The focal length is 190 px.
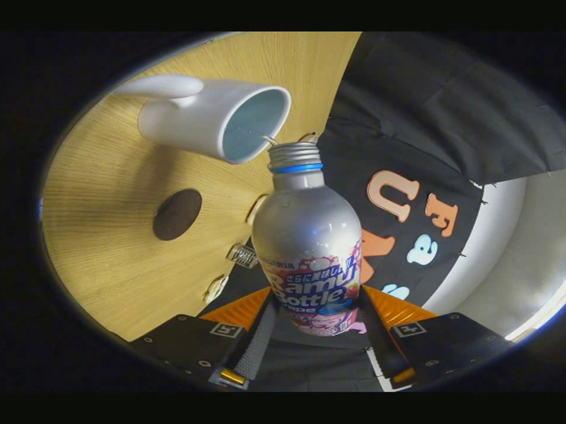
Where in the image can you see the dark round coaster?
(177, 214)

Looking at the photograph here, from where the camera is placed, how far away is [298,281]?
0.099 meters

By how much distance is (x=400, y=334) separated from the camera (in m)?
0.056

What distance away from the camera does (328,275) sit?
96 millimetres

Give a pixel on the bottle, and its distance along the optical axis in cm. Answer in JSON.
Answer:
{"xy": [308, 235], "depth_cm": 8.9}

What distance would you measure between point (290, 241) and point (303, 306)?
5.8cm

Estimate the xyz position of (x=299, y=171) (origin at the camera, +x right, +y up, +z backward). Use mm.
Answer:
(8, 24, -96)

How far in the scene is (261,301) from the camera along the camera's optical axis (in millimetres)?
116

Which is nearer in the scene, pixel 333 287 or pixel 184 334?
pixel 184 334

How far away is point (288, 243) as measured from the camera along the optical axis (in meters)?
0.091

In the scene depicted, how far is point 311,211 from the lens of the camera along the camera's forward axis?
0.302ft

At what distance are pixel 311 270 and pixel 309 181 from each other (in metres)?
0.053

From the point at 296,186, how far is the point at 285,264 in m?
0.047

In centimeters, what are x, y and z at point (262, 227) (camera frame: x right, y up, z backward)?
(-1.1, -0.9, -10.1)

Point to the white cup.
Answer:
(208,118)

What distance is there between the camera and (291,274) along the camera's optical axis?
0.098 metres

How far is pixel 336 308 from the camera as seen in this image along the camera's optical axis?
0.109m

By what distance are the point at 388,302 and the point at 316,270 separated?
0.058 meters
